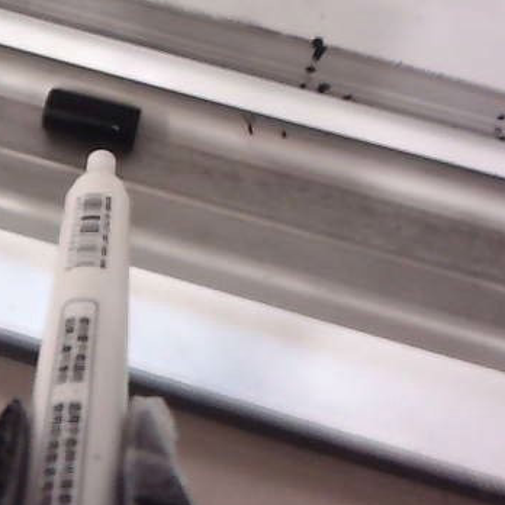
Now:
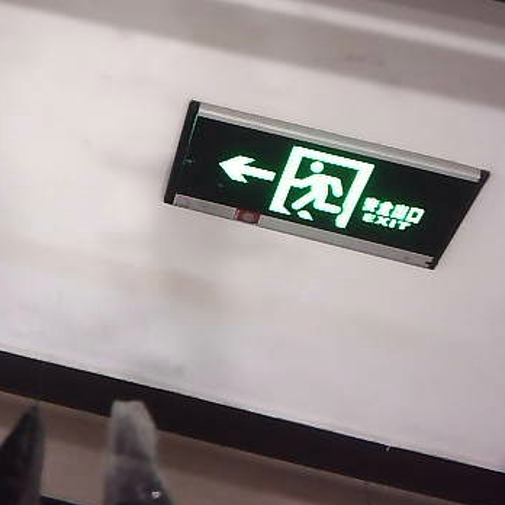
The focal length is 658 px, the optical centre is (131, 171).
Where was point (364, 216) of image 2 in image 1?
out of view
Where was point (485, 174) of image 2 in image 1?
out of view
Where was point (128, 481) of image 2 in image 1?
on the gripper
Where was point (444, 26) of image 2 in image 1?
out of view
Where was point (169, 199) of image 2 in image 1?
hidden
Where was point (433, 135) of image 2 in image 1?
out of view
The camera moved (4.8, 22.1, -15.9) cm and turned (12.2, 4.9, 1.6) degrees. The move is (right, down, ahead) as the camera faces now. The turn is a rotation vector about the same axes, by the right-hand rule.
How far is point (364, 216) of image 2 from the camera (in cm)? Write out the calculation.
Match in image 1: out of view, so can't triangulate
Depth by eye ≈ 81.9 cm
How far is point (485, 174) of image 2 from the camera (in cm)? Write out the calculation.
Match in image 1: out of view, so can't triangulate
Depth by eye ≈ 76.3 cm
